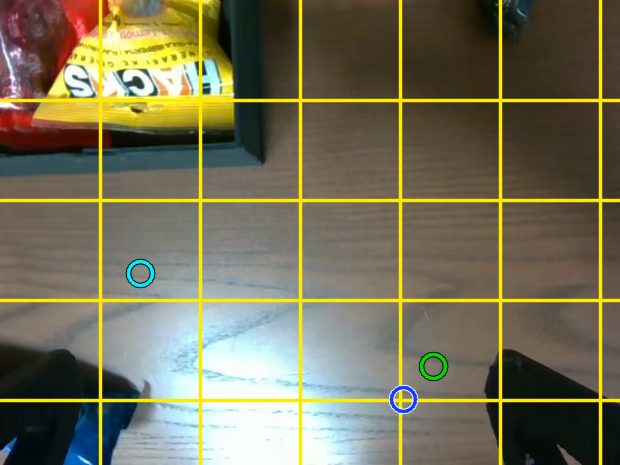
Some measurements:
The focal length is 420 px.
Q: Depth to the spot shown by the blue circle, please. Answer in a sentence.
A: The distance between the lens and the spot shown by the blue circle is 28.0 centimeters.
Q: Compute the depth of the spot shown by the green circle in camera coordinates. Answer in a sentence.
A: The spot shown by the green circle has a depth from the camera of 27.9 centimeters.
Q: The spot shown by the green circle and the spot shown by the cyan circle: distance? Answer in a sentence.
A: From the spot shown by the green circle to the spot shown by the cyan circle it is 20.4 centimeters.
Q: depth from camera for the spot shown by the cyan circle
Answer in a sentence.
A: The spot shown by the cyan circle appears at a camera distance of 27.7 centimeters.
